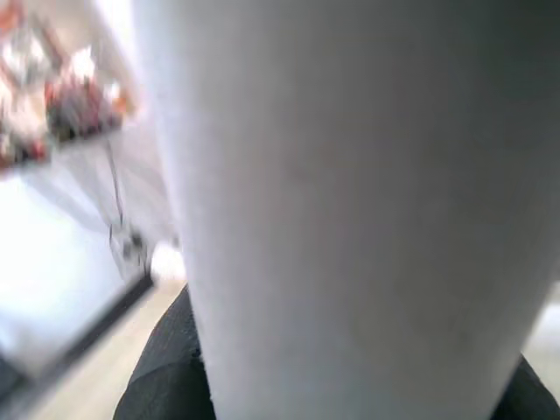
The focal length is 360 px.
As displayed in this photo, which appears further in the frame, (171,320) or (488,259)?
(171,320)

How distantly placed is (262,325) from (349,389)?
19mm

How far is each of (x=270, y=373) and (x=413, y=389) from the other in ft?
0.080

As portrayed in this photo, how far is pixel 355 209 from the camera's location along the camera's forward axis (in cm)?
4.7

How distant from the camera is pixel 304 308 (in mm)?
57

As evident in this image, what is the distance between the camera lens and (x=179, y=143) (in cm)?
5.6

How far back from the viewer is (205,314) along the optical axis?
6.3 cm

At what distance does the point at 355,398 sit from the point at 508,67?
0.056 metres

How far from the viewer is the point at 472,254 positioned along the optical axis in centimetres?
4.9

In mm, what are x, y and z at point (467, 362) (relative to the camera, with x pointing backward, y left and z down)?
(-57, -30, 25)

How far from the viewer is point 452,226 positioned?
0.048 m

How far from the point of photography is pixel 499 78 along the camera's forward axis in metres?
0.045

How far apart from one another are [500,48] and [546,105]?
0.038 ft

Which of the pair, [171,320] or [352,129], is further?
[171,320]

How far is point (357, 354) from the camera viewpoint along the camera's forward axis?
59 millimetres

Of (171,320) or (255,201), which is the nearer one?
(255,201)

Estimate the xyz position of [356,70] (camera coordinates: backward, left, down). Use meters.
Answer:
(-0.046, -0.010, -0.017)

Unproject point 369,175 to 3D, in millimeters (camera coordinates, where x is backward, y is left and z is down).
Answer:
(-47, -12, -4)

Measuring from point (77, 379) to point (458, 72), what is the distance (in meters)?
0.425

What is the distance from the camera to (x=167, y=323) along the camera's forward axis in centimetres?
7.4

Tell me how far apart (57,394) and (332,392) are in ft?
1.261
